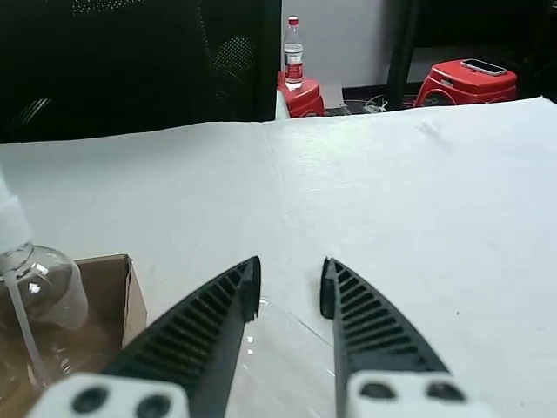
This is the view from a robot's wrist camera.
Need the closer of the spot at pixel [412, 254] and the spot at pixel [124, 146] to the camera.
The spot at pixel [412, 254], it seems.
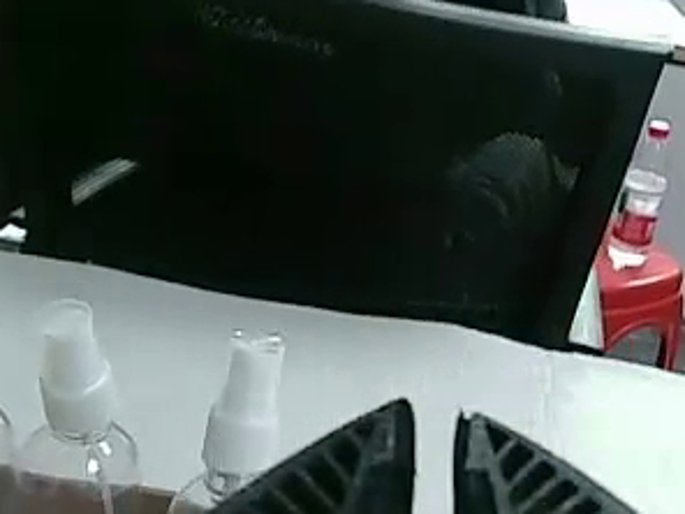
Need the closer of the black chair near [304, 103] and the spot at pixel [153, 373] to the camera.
The spot at pixel [153, 373], it seems.
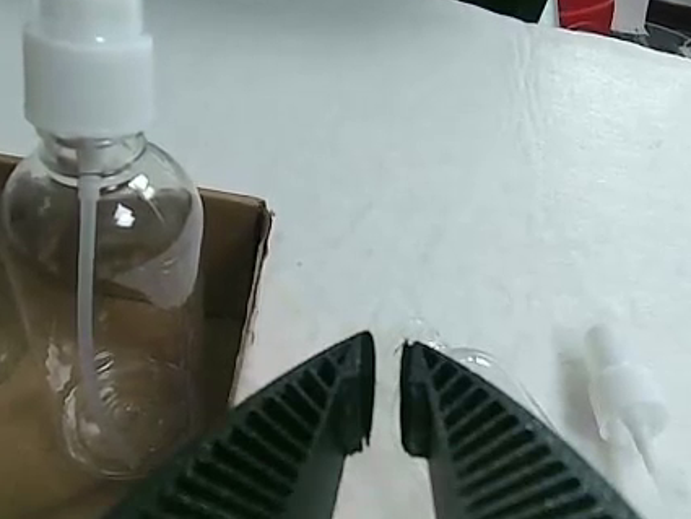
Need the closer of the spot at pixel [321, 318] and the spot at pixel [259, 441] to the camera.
The spot at pixel [259, 441], it seems.
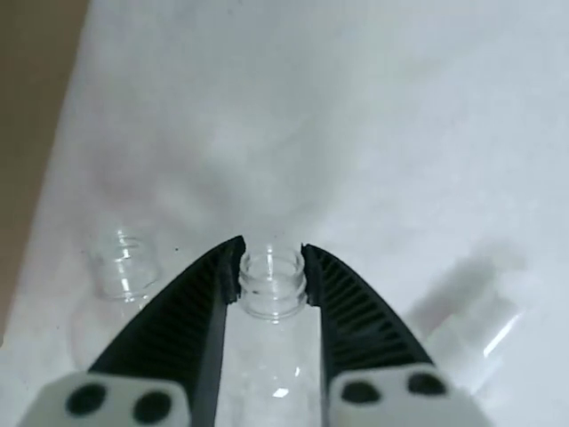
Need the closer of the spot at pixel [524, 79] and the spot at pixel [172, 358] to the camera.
The spot at pixel [172, 358], it seems.
